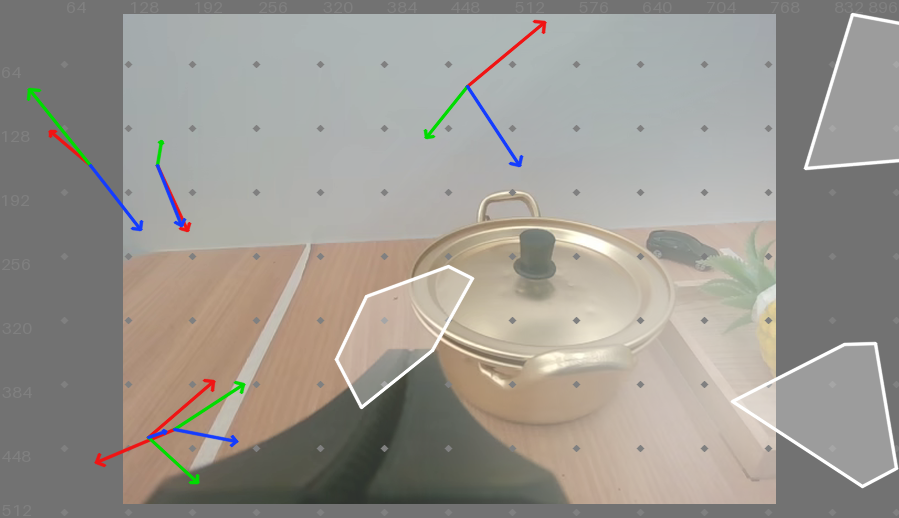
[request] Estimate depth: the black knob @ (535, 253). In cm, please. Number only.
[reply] 27.1
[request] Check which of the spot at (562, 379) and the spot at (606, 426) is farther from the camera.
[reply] spot at (606, 426)
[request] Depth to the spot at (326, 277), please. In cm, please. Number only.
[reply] 43.6
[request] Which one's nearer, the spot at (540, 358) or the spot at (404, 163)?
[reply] spot at (540, 358)
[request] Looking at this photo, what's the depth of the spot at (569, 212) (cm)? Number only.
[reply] 49.1
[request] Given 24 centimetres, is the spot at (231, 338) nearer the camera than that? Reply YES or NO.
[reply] NO
